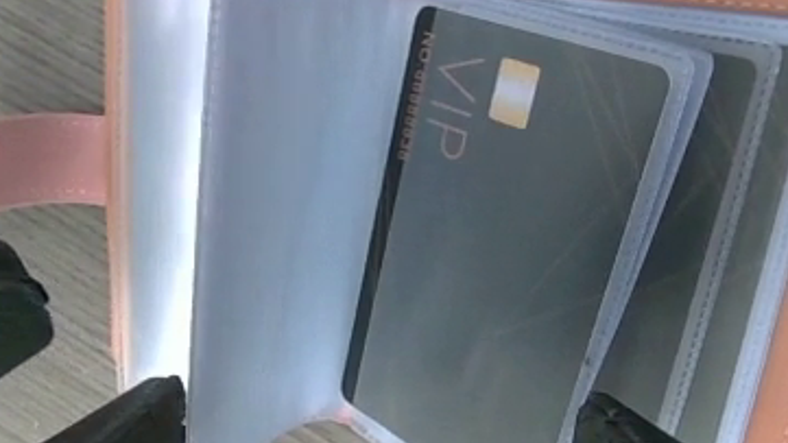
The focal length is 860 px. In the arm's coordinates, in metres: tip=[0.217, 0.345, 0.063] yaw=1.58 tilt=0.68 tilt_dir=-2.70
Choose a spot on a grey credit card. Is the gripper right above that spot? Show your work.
Grey credit card: pixel (524, 127)
Going straight down, the gripper lands at: (418, 358)
Offset right in the image: about 0.020 m
Offset up in the image: about 0.047 m
Image right, in the arm's axes = (cos(yaw), sin(yaw)) = (cos(1.58), sin(1.58)) = (-0.009, 1.000)
Image up, in the arm's axes = (-sin(yaw), cos(yaw)) = (-1.000, -0.009)
Move = offset right * image right + offset up * image up = 0.020 * (-0.009, 1.000) + 0.047 * (-1.000, -0.009) = (-0.047, 0.020) m
Goal = tip + move = (0.217, 0.345) + (-0.047, 0.020) = (0.170, 0.365) m
Length of the move = sqrt((-0.047)^2 + 0.020^2) = 0.051 m
Lined up (within 0.02 m)? 0.051 >= 0.02, so no
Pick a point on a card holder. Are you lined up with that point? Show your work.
Card holder: pixel (311, 97)
Going straight down, the gripper lands at: (418, 358)
Offset right in the image: about -0.015 m
Offset up in the image: about 0.051 m
Image right, in the arm's axes = (cos(yaw), sin(yaw)) = (cos(1.58), sin(1.58)) = (-0.009, 1.000)
Image up, in the arm's axes = (-sin(yaw), cos(yaw)) = (-1.000, -0.009)
Move = offset right * image right + offset up * image up = -0.015 * (-0.009, 1.000) + 0.051 * (-1.000, -0.009) = (-0.051, -0.015) m
Goal = tip + move = (0.217, 0.345) + (-0.051, -0.015) = (0.166, 0.330) m
Length of the move = sqrt((-0.051)^2 + (-0.015)^2) = 0.053 m
Lined up (within 0.02 m)? 0.053 >= 0.02, so no
